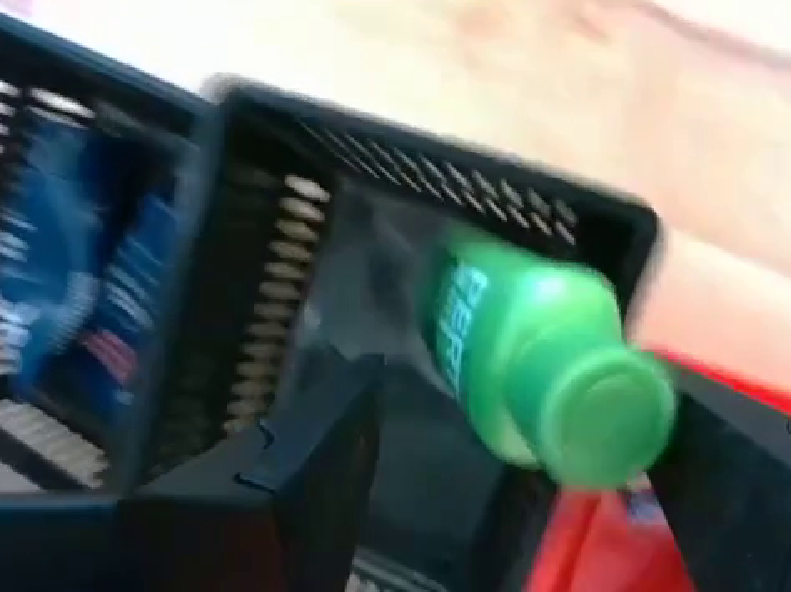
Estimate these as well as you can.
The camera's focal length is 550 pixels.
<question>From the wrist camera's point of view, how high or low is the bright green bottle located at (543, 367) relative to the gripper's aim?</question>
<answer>up 1.6 cm</answer>
